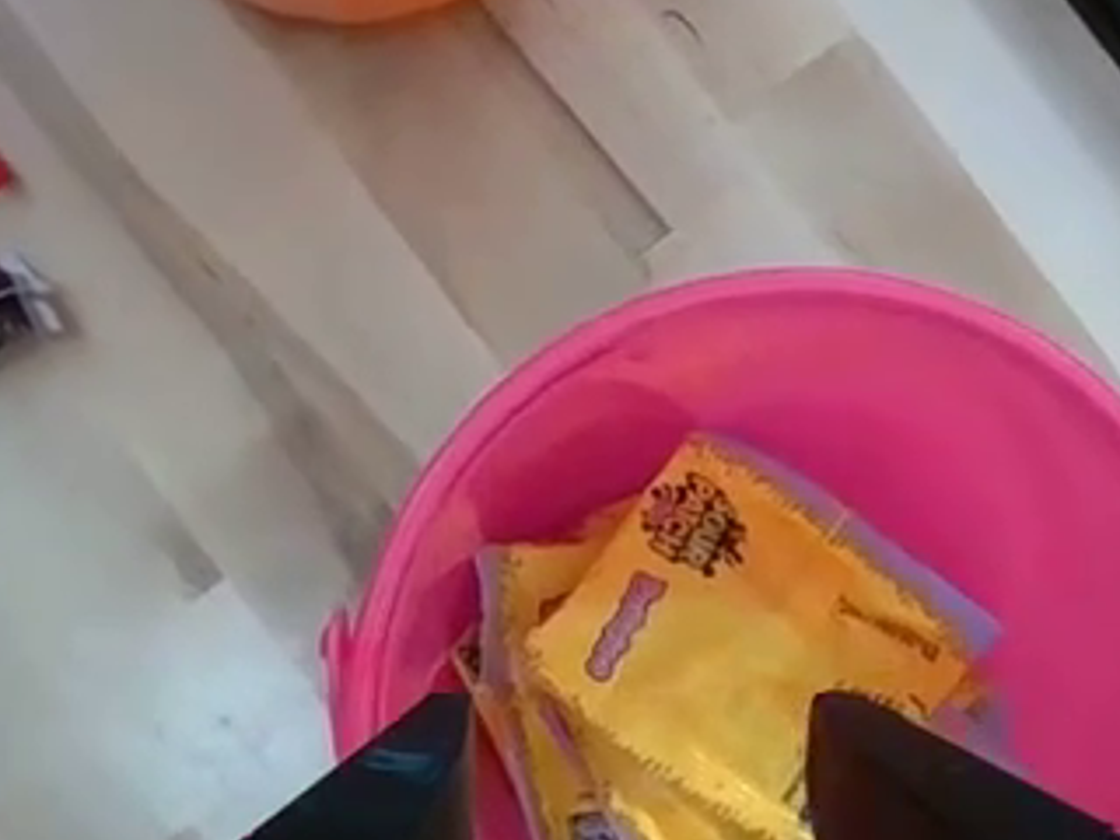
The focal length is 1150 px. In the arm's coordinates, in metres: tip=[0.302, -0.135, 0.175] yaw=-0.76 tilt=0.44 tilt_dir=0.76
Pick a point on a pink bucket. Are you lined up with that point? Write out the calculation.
Pink bucket: at (841, 369)
Where the gripper would land: (600, 697)
Offset right in the image ≈ 0.041 m
Offset up in the image ≈ 0.060 m
Image right, in the arm's axes = (cos(yaw), sin(yaw)) = (cos(-0.76), sin(-0.76)) = (0.725, -0.689)
Image up, in the arm's axes = (-sin(yaw), cos(yaw)) = (0.689, 0.725)
Move = offset right * image right + offset up * image up = 0.041 * (0.725, -0.689) + 0.060 * (0.689, 0.725) = (0.071, 0.015) m
New position = tip + move = (0.302, -0.135) + (0.071, 0.015) = (0.373, -0.120) m
Distance to move = sqrt(0.071^2 + 0.015^2) = 0.073 m
Lined up (within 0.02 m)? 0.073 >= 0.02, so no
